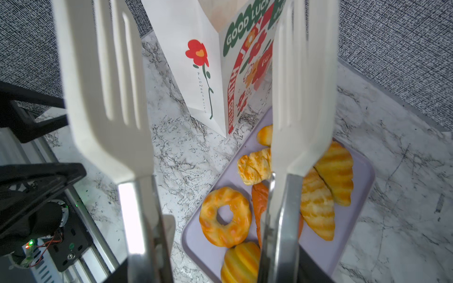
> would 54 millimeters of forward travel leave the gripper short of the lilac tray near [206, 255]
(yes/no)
Yes
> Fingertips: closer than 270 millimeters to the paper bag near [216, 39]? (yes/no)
Yes
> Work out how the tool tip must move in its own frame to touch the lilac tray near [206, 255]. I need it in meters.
0.024 meters to the left, then 0.257 meters down, then 0.122 meters forward
